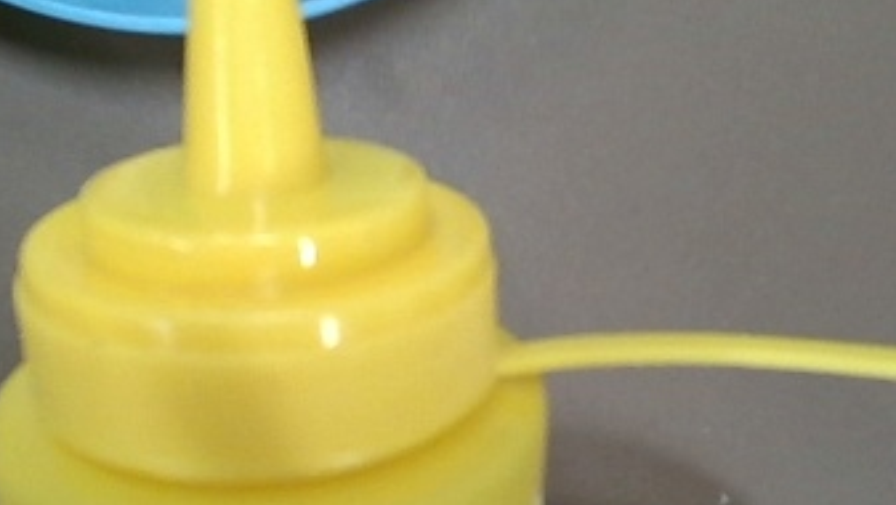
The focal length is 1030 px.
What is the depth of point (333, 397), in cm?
7.7
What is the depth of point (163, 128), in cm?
24.7
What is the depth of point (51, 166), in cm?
24.4
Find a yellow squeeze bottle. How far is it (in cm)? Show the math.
Location: (267, 455)
Edges: (25, 353), (501, 353)
Size in the image = 501 - 25 = 476 px
Real size ≈ 3.9 cm
Depth = focal length * real size / size in the image = 1030 * 3.9 / 476 = 8.4 cm
